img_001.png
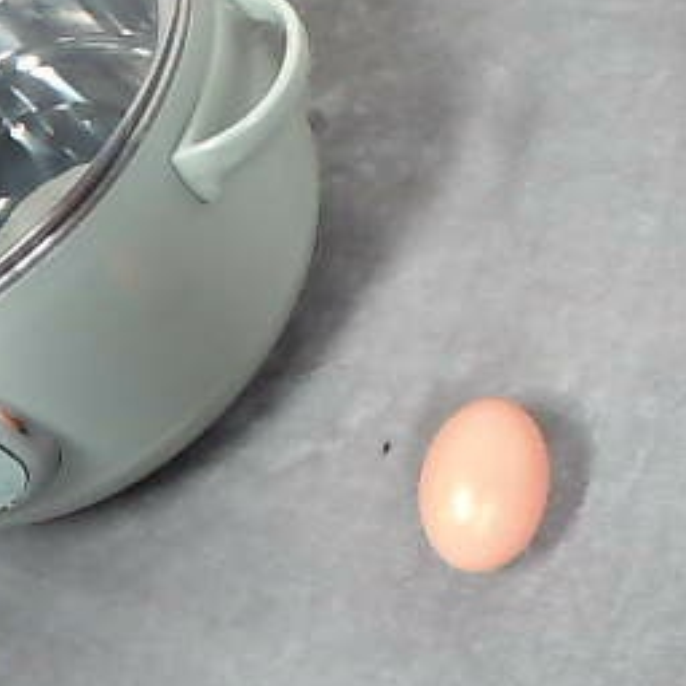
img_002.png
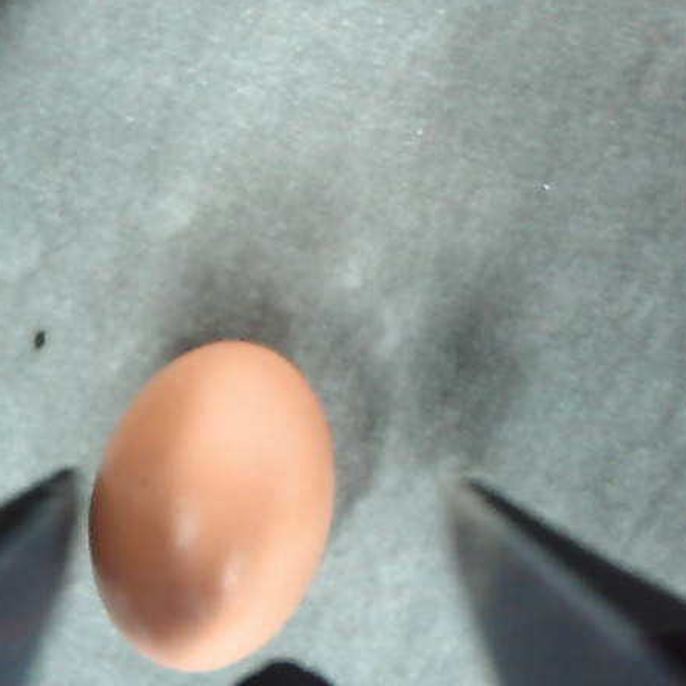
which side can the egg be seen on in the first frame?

right

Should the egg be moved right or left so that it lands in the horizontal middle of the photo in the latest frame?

right

